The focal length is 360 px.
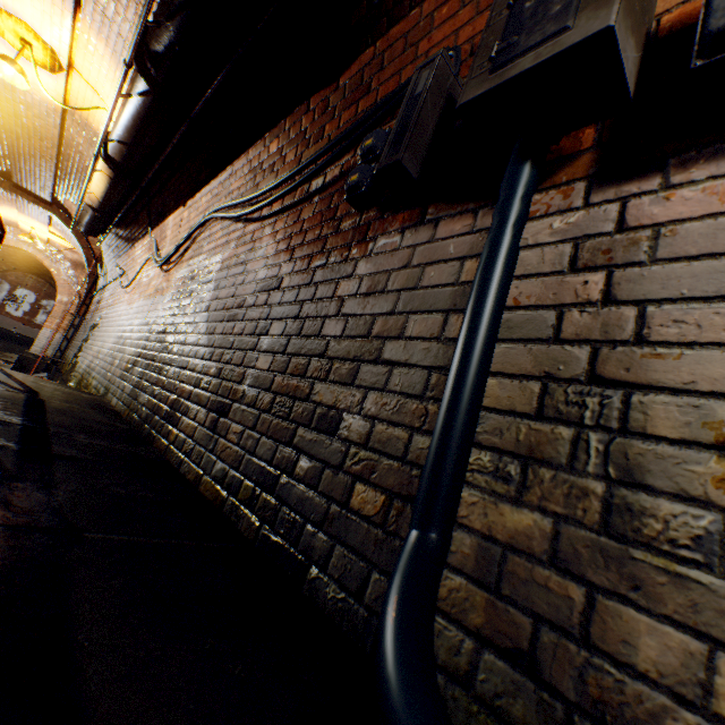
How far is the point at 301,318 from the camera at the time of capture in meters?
1.71

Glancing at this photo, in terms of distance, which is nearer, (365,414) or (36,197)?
(365,414)

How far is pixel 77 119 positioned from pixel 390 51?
21.8 feet

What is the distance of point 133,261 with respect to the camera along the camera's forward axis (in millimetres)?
6695

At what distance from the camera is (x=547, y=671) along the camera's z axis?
2.08ft

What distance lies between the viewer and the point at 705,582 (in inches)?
21.6

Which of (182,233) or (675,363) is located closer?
(675,363)

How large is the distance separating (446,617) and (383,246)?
123 cm

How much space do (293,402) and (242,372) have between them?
0.58 metres

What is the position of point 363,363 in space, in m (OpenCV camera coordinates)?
(0.00, 0.00, 1.29)

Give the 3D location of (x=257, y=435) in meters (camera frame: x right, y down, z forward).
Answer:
(-0.46, 0.32, 1.59)

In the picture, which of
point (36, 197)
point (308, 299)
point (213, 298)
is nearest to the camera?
point (308, 299)

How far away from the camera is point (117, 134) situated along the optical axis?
12.5 feet

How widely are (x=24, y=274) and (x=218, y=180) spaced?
31.0 m

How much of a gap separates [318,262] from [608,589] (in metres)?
1.61

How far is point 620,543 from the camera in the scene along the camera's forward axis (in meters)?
0.63

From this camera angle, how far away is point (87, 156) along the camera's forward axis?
6.71 m

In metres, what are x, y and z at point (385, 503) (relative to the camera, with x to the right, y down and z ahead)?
(0.06, 0.39, 1.00)

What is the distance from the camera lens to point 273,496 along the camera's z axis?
4.42ft

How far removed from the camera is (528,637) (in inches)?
26.4

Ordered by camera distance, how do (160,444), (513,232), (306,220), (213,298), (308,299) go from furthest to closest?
1. (213,298)
2. (160,444)
3. (306,220)
4. (308,299)
5. (513,232)

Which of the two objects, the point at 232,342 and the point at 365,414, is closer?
the point at 365,414

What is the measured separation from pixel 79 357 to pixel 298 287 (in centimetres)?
775
